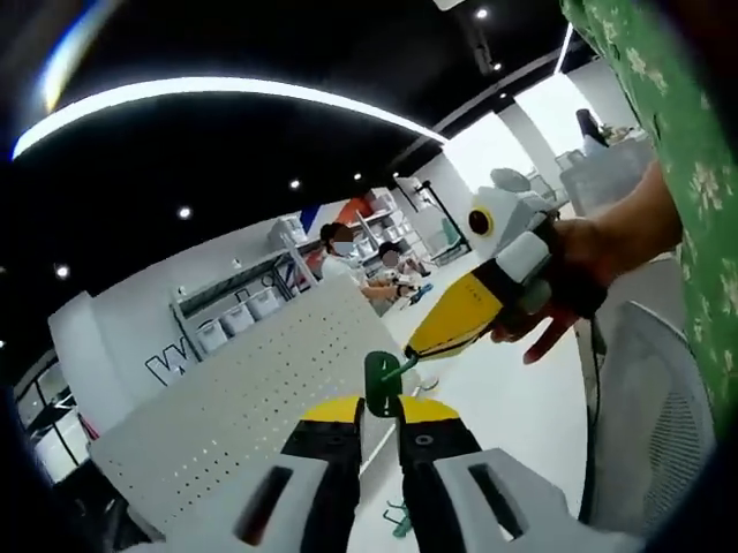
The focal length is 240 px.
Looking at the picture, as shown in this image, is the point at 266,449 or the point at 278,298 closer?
the point at 266,449

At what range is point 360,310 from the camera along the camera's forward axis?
0.59m

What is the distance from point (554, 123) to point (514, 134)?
1007 mm

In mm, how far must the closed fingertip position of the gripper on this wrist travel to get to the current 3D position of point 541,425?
343

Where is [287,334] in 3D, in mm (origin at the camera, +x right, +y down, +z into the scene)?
(-167, 101, 439)

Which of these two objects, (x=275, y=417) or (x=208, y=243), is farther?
(x=208, y=243)

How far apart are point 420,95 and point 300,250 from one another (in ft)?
10.36

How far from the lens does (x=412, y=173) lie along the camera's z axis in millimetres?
5553

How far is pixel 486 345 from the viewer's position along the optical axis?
0.60m

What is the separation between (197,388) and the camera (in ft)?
0.93

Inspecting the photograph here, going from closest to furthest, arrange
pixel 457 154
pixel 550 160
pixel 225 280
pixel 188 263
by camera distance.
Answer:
pixel 225 280, pixel 188 263, pixel 550 160, pixel 457 154

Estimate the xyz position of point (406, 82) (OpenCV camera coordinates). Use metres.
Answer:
(0.449, -2.871, 2.616)

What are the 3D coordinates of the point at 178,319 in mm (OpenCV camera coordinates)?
(-2184, 418, 2029)

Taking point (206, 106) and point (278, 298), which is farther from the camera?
point (278, 298)

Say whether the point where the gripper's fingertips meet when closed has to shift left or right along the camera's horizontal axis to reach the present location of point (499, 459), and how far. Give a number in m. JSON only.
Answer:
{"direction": "right", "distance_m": 0.036}

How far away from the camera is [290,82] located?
1.27 meters

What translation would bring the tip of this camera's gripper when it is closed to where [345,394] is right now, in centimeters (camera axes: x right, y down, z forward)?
(-5.9, 18.3, 34.2)

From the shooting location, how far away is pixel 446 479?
4.2cm

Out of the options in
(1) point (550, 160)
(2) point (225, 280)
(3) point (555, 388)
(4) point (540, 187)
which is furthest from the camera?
(1) point (550, 160)

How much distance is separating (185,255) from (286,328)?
2.92 meters

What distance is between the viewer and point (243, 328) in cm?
205.2

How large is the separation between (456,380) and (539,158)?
5.44m

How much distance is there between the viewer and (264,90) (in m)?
1.19

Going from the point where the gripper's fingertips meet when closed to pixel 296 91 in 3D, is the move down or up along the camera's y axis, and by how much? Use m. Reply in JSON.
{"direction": "up", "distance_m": 1.525}

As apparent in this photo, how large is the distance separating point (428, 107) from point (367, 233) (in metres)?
2.70

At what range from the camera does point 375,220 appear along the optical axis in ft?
14.88

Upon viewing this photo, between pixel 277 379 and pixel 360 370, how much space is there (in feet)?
0.63
